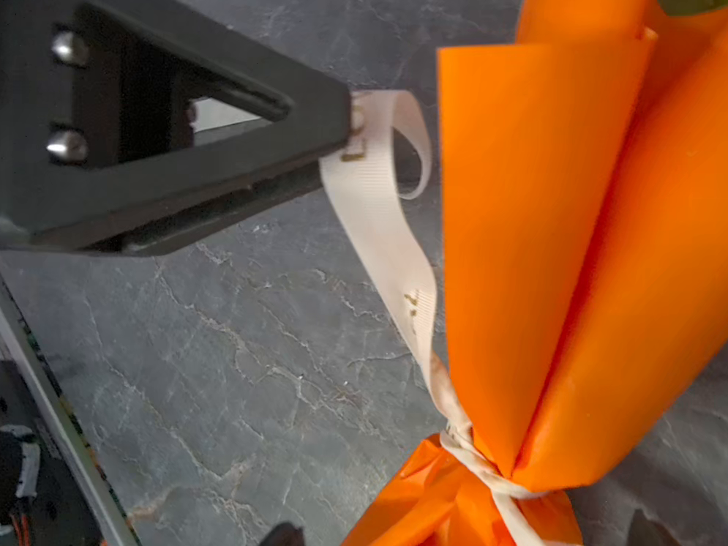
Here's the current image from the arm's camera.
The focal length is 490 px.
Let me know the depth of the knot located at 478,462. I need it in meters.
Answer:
0.184 meters
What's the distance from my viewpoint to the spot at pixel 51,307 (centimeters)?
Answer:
48.6 centimeters
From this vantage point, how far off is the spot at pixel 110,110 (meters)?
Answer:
0.140 meters
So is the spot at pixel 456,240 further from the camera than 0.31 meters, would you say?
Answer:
Nope
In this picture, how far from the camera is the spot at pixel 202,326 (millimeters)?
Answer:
380 millimeters
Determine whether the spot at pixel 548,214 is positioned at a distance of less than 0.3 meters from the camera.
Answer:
Yep
